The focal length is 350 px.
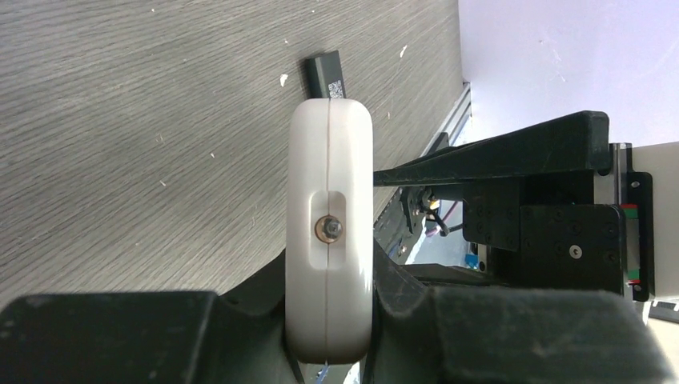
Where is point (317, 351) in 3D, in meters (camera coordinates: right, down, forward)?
(-0.005, 0.034, 0.073)

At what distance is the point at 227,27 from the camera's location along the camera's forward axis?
0.675 feet

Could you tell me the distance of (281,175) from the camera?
0.847ft

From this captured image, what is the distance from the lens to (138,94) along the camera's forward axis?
0.545 feet

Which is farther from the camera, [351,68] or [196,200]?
[351,68]

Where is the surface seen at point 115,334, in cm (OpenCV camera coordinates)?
(-2.1, 1.3, 3.2)

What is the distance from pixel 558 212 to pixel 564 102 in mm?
636

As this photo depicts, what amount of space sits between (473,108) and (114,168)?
2.411 ft

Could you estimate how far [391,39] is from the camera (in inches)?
15.60

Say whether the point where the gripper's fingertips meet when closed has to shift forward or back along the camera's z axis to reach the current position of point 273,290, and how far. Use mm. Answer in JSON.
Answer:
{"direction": "back", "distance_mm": 69}

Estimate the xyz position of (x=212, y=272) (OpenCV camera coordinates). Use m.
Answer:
(-0.078, 0.049, 0.212)

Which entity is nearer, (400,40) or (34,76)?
(34,76)

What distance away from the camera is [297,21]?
0.258m

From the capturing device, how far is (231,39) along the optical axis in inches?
8.25

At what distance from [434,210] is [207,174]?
38.9cm

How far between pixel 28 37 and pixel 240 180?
0.396 feet

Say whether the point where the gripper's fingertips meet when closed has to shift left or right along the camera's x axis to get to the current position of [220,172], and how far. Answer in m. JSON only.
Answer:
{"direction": "left", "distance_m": 0.070}

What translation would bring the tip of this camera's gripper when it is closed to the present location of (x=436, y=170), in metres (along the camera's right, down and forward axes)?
(0.052, -0.030, 0.023)

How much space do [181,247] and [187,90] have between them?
0.285 ft

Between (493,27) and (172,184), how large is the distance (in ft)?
2.180

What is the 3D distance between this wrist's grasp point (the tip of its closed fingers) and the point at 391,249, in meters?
0.304

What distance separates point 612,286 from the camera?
12.9 centimetres

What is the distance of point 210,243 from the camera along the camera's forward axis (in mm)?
210

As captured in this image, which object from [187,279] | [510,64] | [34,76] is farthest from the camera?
[510,64]

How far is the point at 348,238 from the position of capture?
72 mm

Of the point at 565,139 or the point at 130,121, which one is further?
the point at 130,121

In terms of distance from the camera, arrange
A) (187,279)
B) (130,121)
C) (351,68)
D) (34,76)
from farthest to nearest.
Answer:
(351,68) → (187,279) → (130,121) → (34,76)
